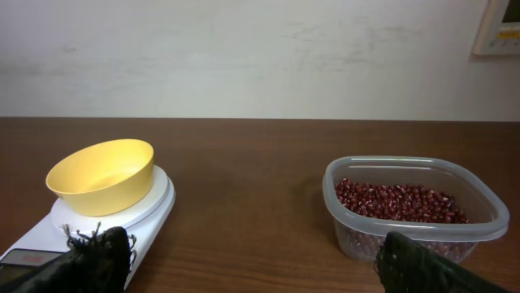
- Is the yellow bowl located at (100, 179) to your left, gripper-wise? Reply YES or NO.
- YES
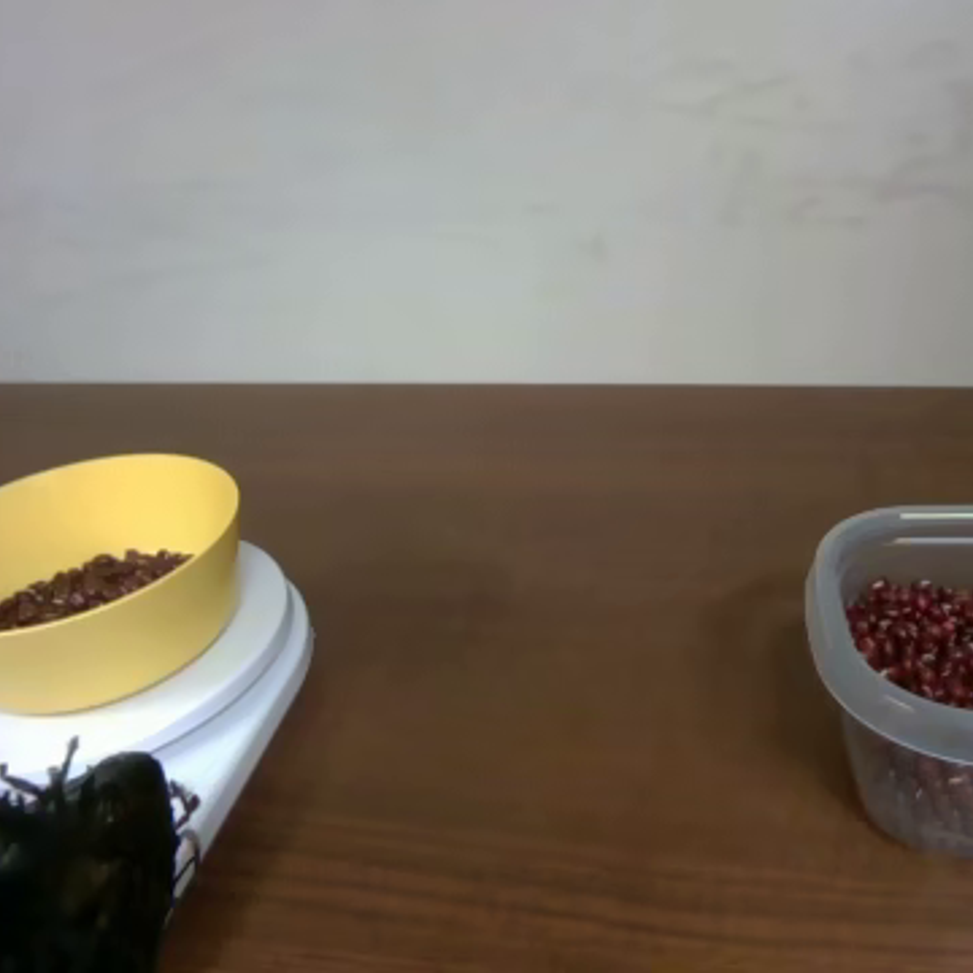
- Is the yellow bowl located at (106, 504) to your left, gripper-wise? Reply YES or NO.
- YES
